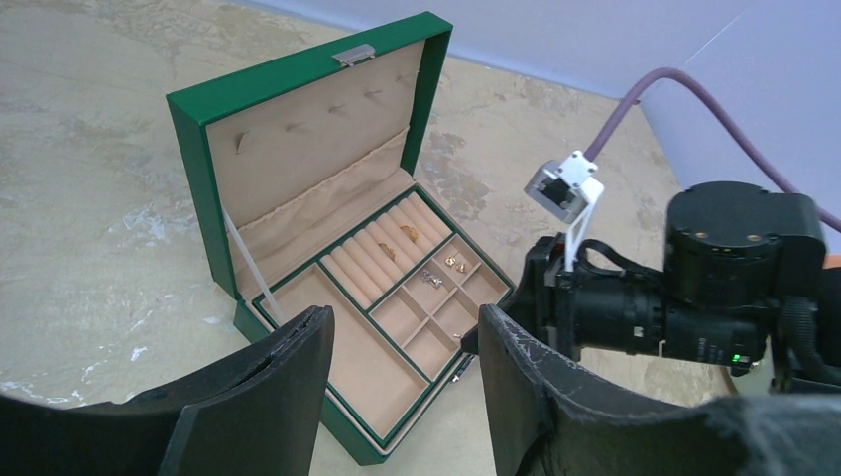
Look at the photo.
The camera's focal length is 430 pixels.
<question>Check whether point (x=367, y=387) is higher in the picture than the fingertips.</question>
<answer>no</answer>
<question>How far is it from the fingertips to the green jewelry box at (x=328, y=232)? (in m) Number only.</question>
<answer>0.264</answer>
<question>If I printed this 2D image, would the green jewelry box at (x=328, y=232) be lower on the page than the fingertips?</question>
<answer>no</answer>
